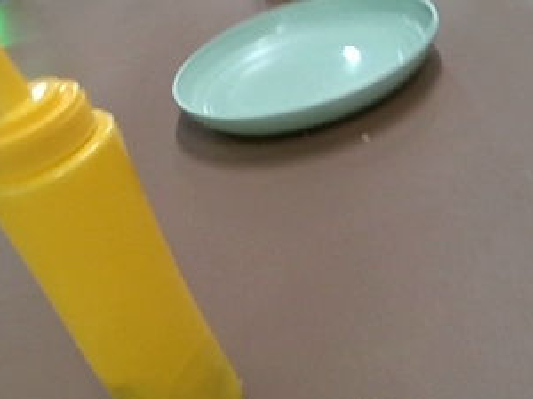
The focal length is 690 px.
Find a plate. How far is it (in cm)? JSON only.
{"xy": [310, 62], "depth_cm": 52.4}
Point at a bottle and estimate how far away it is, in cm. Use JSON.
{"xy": [57, 179], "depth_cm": 19.7}
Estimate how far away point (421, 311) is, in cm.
29.0
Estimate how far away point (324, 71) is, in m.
0.50
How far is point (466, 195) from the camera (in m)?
0.34
